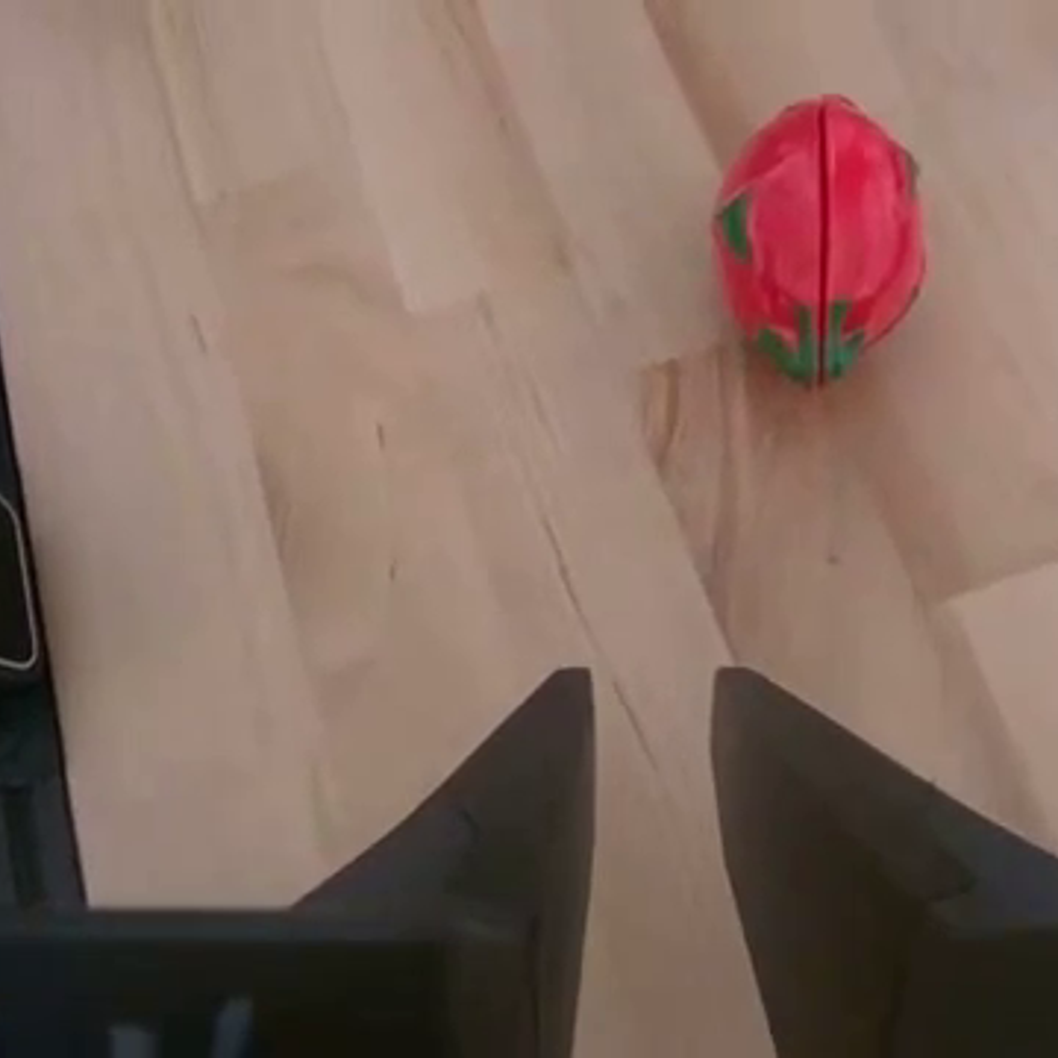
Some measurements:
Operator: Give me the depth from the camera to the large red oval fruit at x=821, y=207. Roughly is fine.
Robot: 20 centimeters
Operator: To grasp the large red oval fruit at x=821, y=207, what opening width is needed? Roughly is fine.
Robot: 5 centimeters
